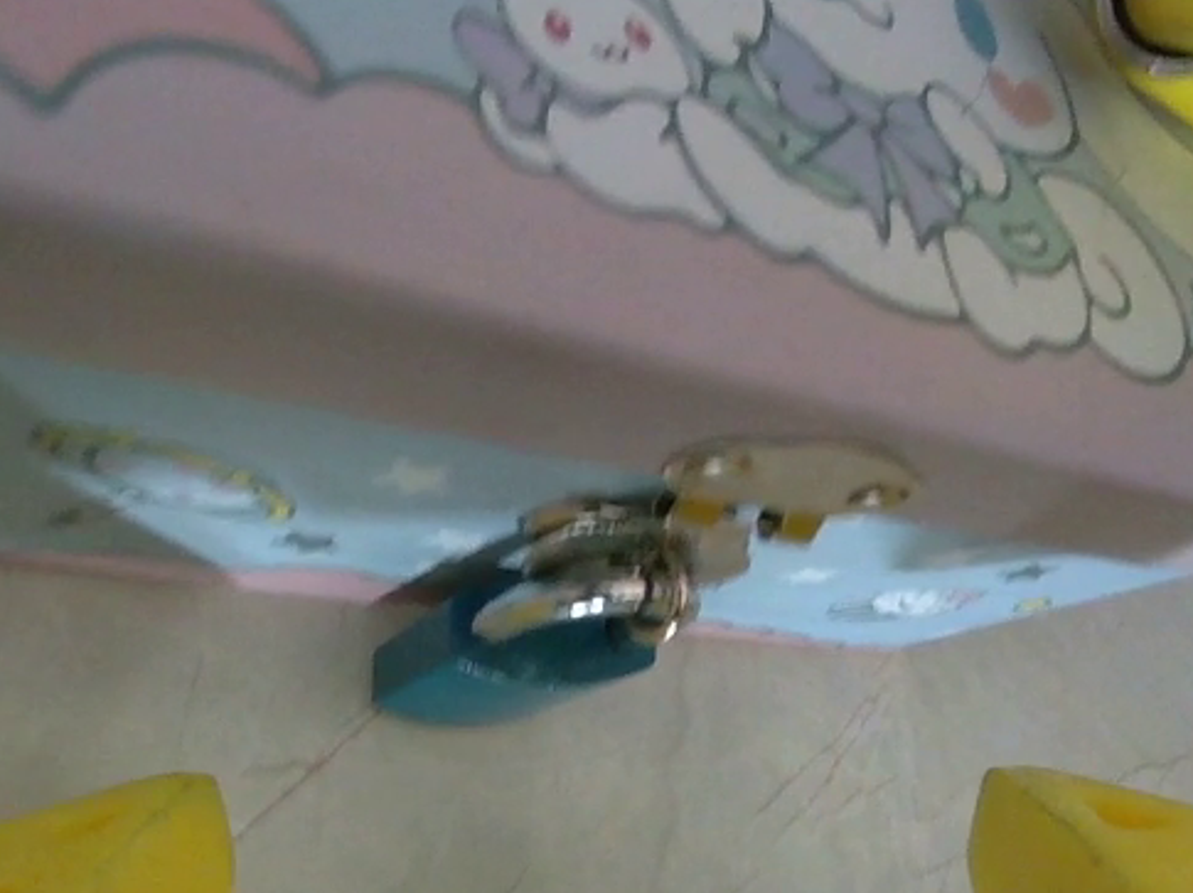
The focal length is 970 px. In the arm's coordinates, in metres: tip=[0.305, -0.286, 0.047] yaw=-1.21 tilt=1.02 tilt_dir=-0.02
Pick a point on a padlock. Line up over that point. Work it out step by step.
Padlock: pixel (520, 653)
Going straight down, the gripper lands at: (471, 845)
Error right in the image ≈ -0.008 m, after correcting for the viewing angle (in raw pixels, the point is right of the landing spot)
Error up in the image ≈ 0.017 m
Image right, in the arm's axes = (cos(yaw), sin(yaw)) = (cos(-1.21), sin(-1.21)) = (0.353, -0.936)
Image up, in the arm's axes = (-sin(yaw), cos(yaw)) = (0.936, 0.353)
Move = error right × image right + error up × image up = -0.008 × (0.353, -0.936) + 0.017 × (0.936, 0.353) = (0.013, 0.013) m
New position = tip + move = (0.305, -0.286) + (0.013, 0.013) = (0.318, -0.273) m
Distance to move = √(0.013² + 0.013²) = 0.018 m
Lined up to begin with (within 0.02 m)? 0.018 < 0.02, so yes
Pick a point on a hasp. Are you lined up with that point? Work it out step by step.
Hasp: pixel (783, 476)
Going straight down, the gripper lands at: (471, 845)
Error right in the image ≈ -0.005 m, after correcting for the viewing angle (in raw pixels, the point is right of the landing spot)
Error up in the image ≈ 0.021 m
Image right, in the arm's axes = (cos(yaw), sin(yaw)) = (cos(-1.21), sin(-1.21)) = (0.353, -0.936)
Image up, in the arm's axes = (-sin(yaw), cos(yaw)) = (0.936, 0.353)
Move = error right × image right + error up × image up = -0.005 × (0.353, -0.936) + 0.021 × (0.936, 0.353) = (0.018, 0.012) m
New position = tip + move = (0.305, -0.286) + (0.018, 0.012) = (0.323, -0.274) m
Distance to move = √(0.018² + 0.012²) = 0.022 m
Lined up (within 0.02 m)? 0.022 ≥ 0.02, so no
